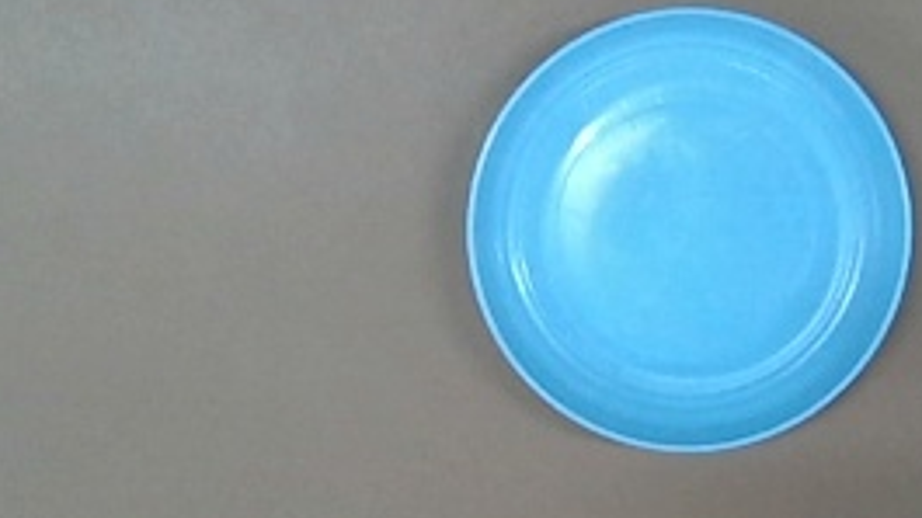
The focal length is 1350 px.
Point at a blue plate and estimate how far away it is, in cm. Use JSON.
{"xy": [687, 206], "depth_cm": 62.5}
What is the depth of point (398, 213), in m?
0.629
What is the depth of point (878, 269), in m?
0.617
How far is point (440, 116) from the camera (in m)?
0.624
